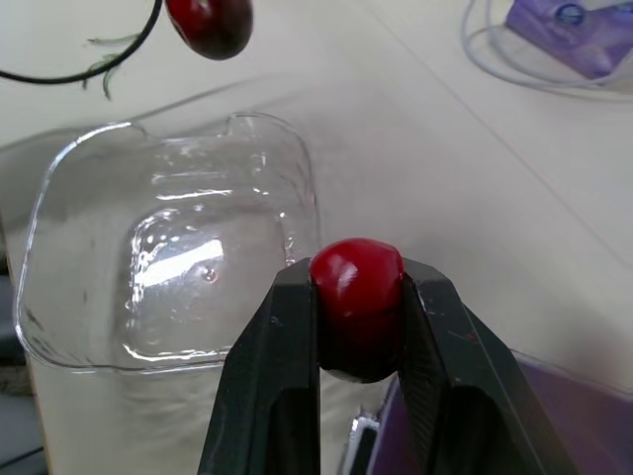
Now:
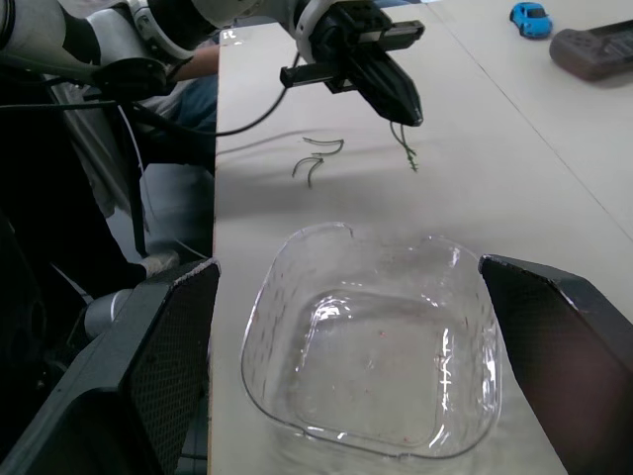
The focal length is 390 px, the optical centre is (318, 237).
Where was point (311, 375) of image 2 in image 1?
[147, 306]
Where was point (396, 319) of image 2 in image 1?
[232, 220]
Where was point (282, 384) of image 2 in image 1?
[116, 326]
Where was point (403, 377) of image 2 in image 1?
[249, 277]
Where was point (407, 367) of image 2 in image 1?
[253, 266]
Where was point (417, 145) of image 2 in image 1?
hidden
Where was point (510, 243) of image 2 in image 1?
[338, 114]
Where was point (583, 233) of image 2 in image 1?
[404, 90]
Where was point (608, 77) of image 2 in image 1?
out of view
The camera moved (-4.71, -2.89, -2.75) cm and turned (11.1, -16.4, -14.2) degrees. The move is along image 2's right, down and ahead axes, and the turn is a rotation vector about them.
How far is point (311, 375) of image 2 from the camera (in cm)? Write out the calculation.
In image 1: (147, 306)
Lens distortion: small
With the camera's turn undone = (147, 306) rotated by (-11.1, 16.4, 14.2) degrees = (243, 348)
Shift in x = 243 - 311 = -68 px
Pixels from centre = 243 - 318 = -75 px
Depth = (focal length * move right - pixels from centre * move ahead) / shift = (390 * (-4.71) - (-75) * (-2.75)) / (-68) = (-1836.9 - 206.25) / (-68) = -2043.15 / (-68) = 30.0 cm
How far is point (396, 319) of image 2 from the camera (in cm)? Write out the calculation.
In image 1: (232, 220)
Lens distortion: small
With the camera's turn undone = (232, 220) rotated by (-11.1, 16.4, 14.2) degrees = (341, 289)
Shift in x = 341 - 396 = -55 px
Pixels from centre = 341 - 318 = 23 px
Depth = (focal length * move right - pixels from centre * move ahead) / shift = (390 * (-4.71) - 23 * (-2.75)) / (-55) = (-1836.9 - (-63.25)) / (-55) = -1773.65 / (-55) = 32.2 cm
